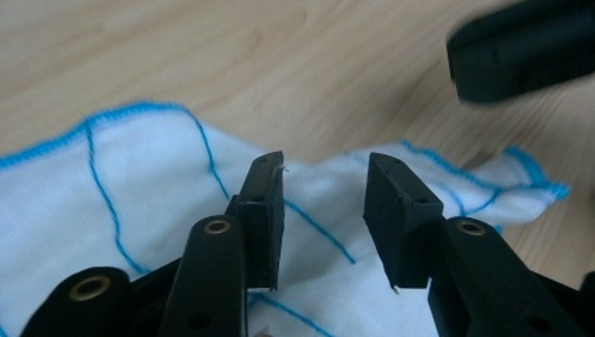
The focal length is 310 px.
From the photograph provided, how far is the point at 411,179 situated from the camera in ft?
0.286

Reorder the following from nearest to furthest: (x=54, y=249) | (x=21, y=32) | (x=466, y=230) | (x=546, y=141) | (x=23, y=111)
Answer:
(x=466, y=230) → (x=54, y=249) → (x=23, y=111) → (x=21, y=32) → (x=546, y=141)

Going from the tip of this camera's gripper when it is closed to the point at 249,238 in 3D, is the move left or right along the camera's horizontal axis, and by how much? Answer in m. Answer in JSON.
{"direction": "left", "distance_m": 0.022}

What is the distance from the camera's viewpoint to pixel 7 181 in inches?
5.29

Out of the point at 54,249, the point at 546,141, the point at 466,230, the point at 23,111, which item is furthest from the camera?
the point at 546,141

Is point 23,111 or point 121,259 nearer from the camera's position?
point 121,259

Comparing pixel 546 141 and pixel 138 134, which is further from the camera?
pixel 546 141

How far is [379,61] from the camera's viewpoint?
210 mm

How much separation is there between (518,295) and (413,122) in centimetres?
15.0

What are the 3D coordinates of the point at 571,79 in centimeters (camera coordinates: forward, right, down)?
(10.4, 9.5, -3.1)

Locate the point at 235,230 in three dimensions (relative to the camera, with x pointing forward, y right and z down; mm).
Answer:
(71, -15, 14)

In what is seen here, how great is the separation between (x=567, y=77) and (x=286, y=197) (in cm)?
11.7

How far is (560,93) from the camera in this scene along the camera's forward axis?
0.741ft

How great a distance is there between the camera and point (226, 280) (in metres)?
0.056

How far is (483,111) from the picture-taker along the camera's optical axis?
20.4 cm

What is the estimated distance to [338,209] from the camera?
0.495 feet

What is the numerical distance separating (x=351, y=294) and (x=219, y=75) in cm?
13.9

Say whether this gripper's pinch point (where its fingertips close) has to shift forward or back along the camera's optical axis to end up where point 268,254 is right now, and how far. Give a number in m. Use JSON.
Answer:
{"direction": "back", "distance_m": 0.035}

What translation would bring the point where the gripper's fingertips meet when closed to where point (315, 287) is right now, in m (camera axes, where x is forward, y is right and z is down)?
(0.019, -0.002, 0.044)

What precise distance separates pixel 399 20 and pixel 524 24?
14.5 cm

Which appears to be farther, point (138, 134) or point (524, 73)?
point (138, 134)

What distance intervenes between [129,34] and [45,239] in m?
0.125

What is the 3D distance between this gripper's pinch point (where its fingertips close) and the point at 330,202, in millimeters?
40

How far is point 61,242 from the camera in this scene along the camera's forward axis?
0.127m

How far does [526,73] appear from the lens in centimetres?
10.5

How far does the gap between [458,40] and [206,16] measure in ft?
0.523

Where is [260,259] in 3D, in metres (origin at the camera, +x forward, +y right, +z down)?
(0.079, -0.010, 0.023)
